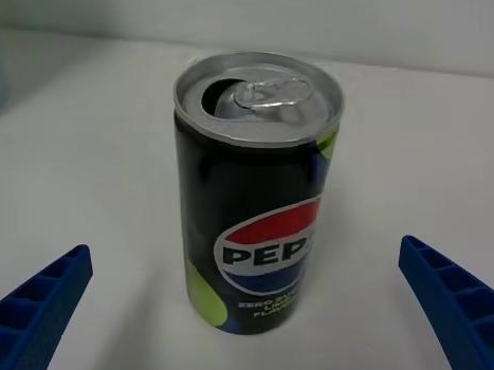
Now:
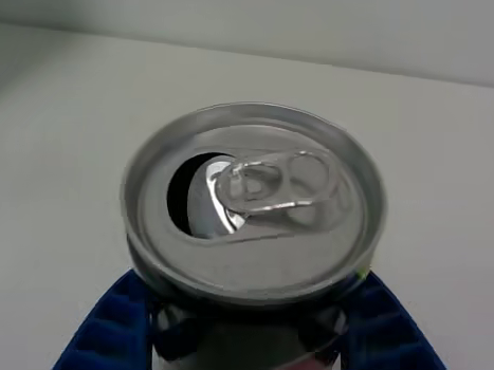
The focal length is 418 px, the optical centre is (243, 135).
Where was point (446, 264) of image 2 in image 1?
[421, 212]
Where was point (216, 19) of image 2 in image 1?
[227, 22]
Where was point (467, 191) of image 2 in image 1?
[445, 158]
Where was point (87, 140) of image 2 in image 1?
[118, 120]
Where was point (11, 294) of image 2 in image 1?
[59, 228]
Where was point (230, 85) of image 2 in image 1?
hidden
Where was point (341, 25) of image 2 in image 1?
[337, 24]
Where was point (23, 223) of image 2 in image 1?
[67, 179]
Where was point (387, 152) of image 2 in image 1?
[376, 128]
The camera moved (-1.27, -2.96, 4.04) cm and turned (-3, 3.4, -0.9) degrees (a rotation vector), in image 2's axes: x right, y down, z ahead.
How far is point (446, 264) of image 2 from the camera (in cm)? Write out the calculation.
In image 1: (421, 212)
Lens distortion: small
Corrected for the turn = (421, 212) rotated by (3, -3.4, 0.9) degrees = (390, 191)
Disparity in y = 191 − 264 = -73 px
Pixels from centre = 191 − 135 = 56 px
Depth = (focal length × move down − pixels from centre × move ahead) ÷ disparity = (418 × (-2.96) − 56 × 4.04) ÷ (-73) = (-1237.28 − 226.24) ÷ (-73) = -1463.52 ÷ (-73) = 20.0 cm
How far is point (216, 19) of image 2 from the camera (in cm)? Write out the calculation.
In image 1: (227, 22)
Lens distortion: small
Corrected for the turn = (227, 22) rotated by (3, -3.4, 0.9) degrees = (204, -3)
Disparity in y = -3 − 19 = -22 px
Pixels from centre = -3 − 135 = -138 px
Depth = (focal length × move down − pixels from centre × move ahead) ÷ disparity = (418 × (-2.96) − (-138) × 4.04) ÷ (-22) = (-1237.28 − (-557.52)) ÷ (-22) = -679.76 ÷ (-22) = 30.9 cm
